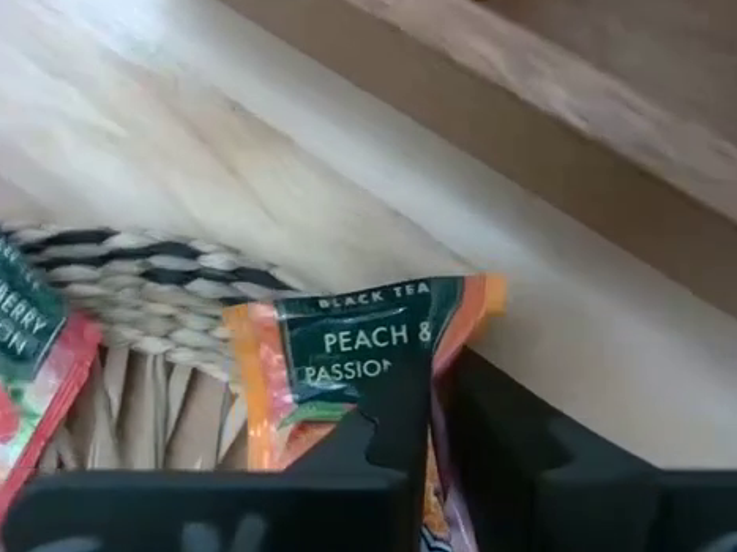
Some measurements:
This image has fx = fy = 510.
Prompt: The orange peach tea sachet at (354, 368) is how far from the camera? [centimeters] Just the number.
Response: 10.8

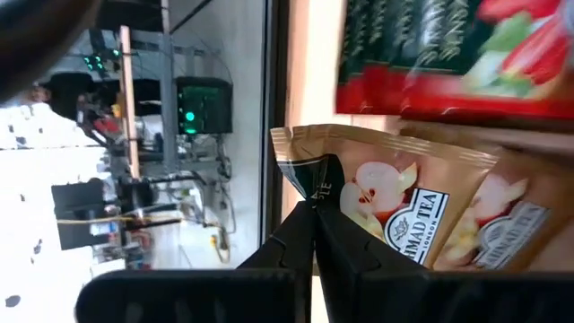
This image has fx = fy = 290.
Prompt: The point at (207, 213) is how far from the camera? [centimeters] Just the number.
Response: 272.1

